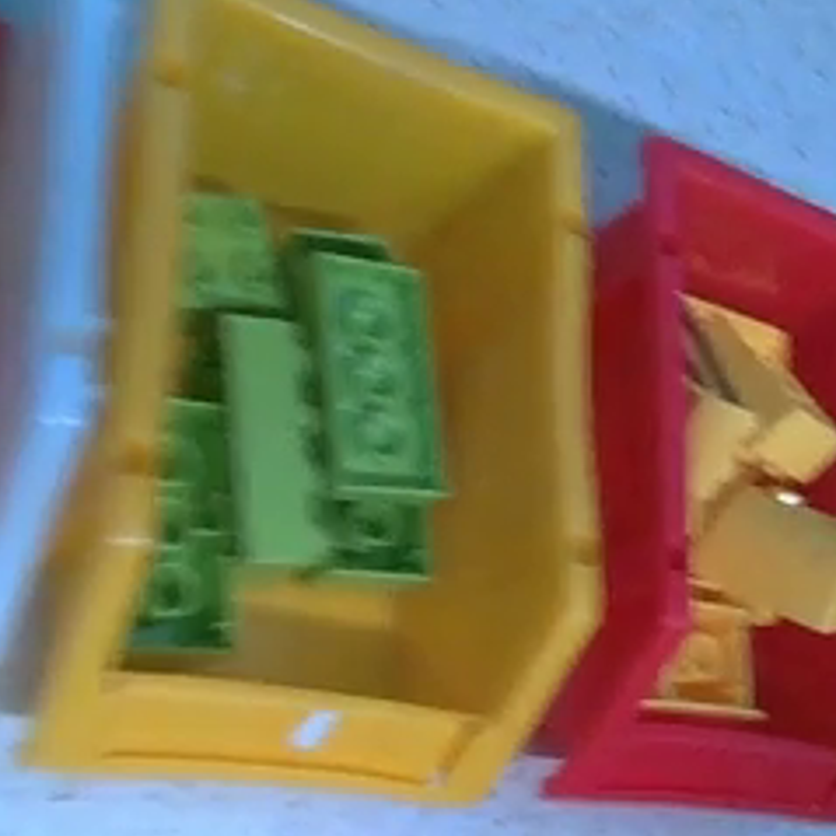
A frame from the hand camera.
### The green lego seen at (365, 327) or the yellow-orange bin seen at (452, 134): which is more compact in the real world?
The green lego.

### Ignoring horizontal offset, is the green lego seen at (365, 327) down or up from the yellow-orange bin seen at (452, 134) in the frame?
Down.

